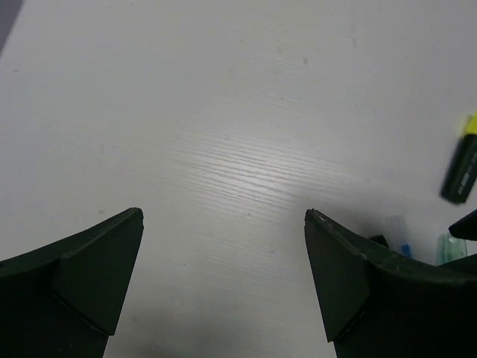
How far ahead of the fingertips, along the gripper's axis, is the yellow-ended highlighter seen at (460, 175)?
About 11.1 cm, forward only.
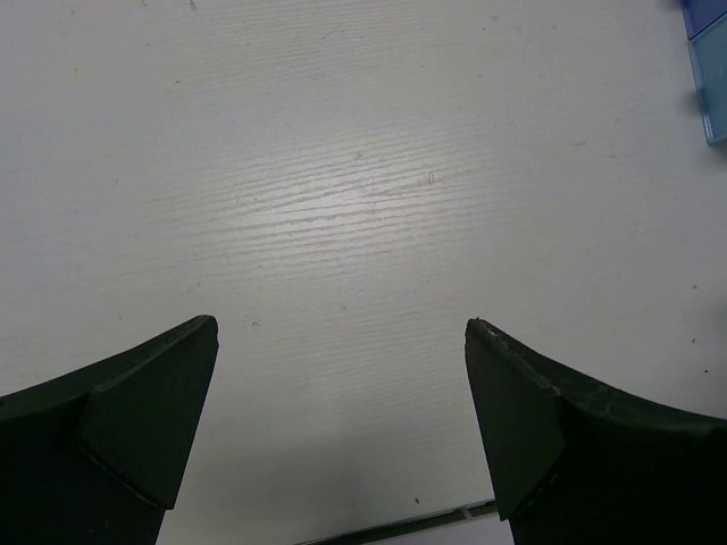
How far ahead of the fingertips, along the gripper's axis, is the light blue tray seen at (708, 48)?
About 22.3 cm, forward only.
